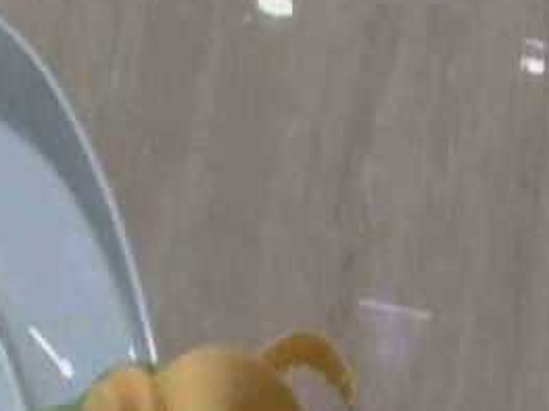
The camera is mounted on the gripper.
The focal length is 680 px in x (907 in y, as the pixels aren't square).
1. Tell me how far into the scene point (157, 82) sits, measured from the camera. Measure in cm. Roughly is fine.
Roughly 47 cm
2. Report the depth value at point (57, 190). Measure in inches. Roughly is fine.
Roughly 9 in
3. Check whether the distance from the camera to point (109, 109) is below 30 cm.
No
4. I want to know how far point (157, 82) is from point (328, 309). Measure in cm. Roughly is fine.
Roughly 16 cm
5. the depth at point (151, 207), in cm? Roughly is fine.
Roughly 47 cm
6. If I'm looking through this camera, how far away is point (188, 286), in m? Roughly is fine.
Roughly 0.46 m
